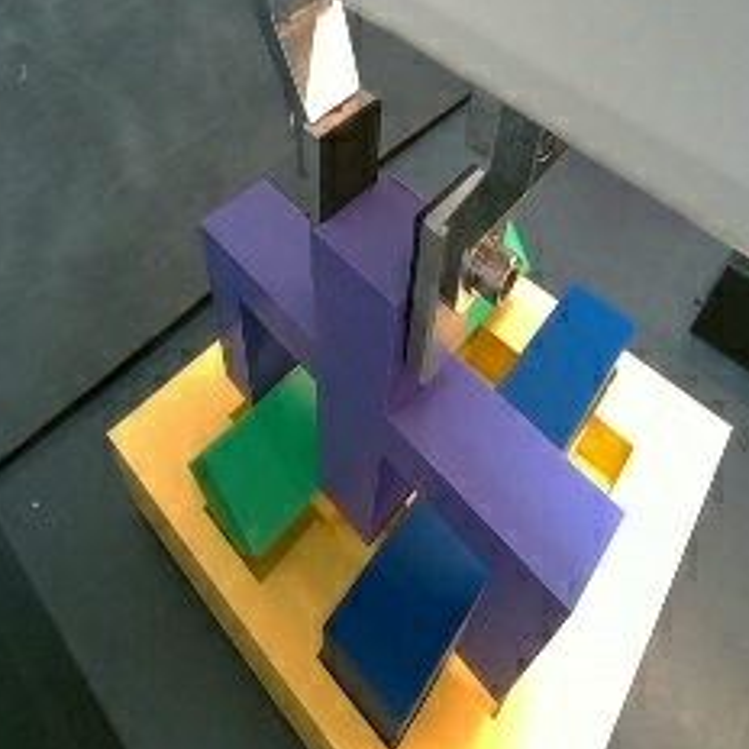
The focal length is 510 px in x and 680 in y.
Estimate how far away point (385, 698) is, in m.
0.166
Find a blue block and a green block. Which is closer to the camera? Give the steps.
Blue block: at (418, 602), depth ≈ 18.3 cm
Green block: at (263, 472), depth ≈ 20.8 cm
Comparison: 18.3 < 20.8
Answer: blue block
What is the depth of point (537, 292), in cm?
31.2
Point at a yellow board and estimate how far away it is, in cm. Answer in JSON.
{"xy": [175, 472], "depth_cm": 23.8}
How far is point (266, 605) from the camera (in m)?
0.210
